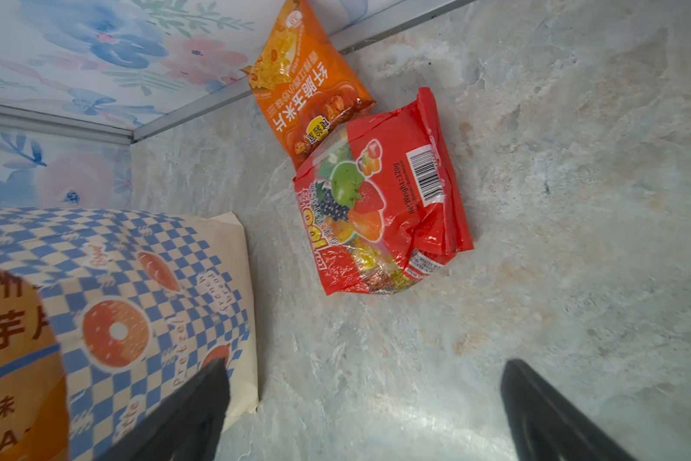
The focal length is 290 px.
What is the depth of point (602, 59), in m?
0.210
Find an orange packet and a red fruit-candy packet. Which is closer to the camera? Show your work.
Orange packet: pixel (309, 91), depth: about 30.6 cm
Red fruit-candy packet: pixel (381, 206), depth: about 24.5 cm
Compare the depths: 24.5 < 30.6
Answer: red fruit-candy packet
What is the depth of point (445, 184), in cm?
23.2
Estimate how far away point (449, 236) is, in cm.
23.1
